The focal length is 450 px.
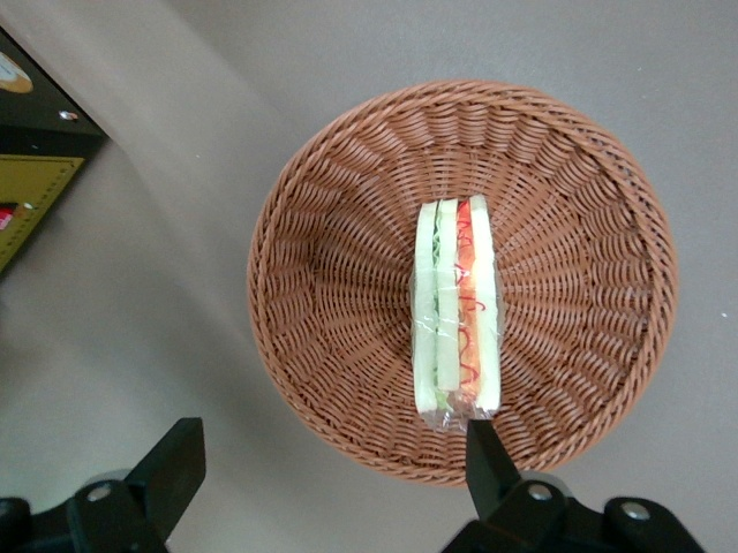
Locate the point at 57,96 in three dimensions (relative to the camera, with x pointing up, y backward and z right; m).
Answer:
(0.146, -0.349, -0.247)

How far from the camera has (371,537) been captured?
0.432 meters

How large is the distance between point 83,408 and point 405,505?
1.086 ft

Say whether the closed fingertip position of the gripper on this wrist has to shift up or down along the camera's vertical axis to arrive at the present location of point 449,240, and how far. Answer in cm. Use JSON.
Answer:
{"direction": "up", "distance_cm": 8.0}

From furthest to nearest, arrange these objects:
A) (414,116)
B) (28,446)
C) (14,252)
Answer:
(28,446) > (14,252) > (414,116)

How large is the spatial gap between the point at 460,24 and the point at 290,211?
180mm

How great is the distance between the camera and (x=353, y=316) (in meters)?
0.367

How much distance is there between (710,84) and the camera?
304mm

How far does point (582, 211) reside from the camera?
0.320 metres

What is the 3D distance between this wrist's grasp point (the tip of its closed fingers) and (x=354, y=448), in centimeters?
19.9

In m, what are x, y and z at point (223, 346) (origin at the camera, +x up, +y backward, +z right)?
(-0.058, -0.406, -0.135)

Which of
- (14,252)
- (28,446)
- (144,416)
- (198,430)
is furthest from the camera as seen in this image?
(28,446)

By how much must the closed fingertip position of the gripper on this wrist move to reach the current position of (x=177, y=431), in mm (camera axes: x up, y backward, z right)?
(8, 30, -47)

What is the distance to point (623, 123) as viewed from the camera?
317 mm

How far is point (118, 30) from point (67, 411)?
359 millimetres

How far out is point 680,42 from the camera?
0.987ft

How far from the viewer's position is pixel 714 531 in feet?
1.249

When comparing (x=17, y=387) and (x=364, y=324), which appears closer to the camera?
(x=364, y=324)

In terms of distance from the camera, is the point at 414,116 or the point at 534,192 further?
the point at 534,192

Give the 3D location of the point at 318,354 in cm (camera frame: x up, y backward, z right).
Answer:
(-5.9, -37.1, -4.4)

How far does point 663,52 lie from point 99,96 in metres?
0.428

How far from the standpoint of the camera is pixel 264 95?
348 mm

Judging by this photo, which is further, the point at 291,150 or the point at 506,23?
the point at 291,150

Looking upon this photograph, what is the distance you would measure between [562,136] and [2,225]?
41.7 centimetres

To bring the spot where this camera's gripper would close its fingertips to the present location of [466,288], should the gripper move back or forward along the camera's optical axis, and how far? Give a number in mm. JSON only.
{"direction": "forward", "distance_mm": 112}

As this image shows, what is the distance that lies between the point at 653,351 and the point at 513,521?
25.7 centimetres

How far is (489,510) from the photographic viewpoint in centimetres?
11.9
